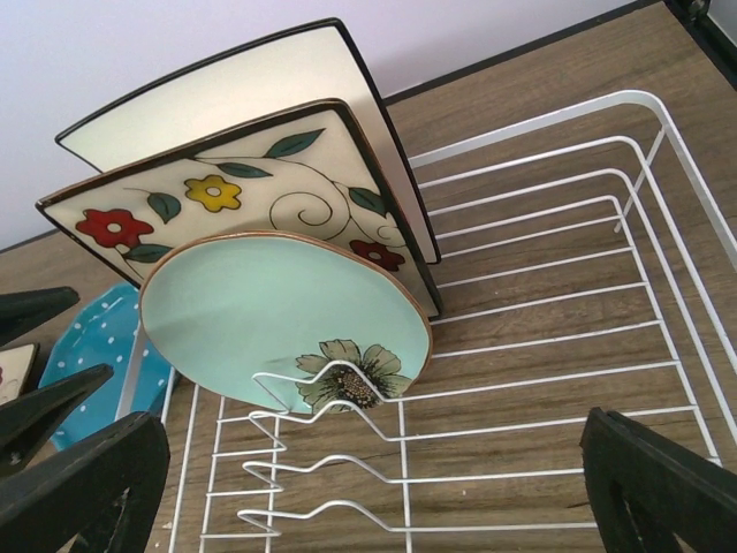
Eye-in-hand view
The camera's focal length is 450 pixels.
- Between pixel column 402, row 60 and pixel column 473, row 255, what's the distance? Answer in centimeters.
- about 28.9 cm
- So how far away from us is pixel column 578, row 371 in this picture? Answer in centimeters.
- about 33.4 cm
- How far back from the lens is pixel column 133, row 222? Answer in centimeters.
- about 29.2 cm
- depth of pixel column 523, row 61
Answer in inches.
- about 20.0 in
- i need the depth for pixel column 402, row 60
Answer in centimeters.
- about 55.2 cm
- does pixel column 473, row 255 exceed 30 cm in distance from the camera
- yes
